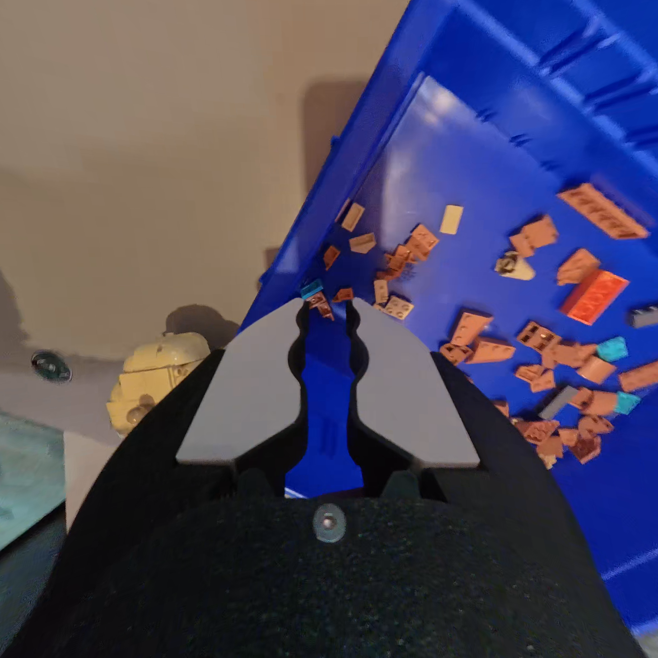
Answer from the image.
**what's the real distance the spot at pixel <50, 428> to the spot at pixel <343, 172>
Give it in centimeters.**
about 206.5 cm

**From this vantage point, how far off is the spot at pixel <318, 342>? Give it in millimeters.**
about 222 mm

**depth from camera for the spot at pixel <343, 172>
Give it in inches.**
about 5.1 in

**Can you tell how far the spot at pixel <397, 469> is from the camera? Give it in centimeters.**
about 6.7 cm

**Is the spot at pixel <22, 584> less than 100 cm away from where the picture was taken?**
yes

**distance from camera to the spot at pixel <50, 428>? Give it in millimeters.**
about 1493 mm

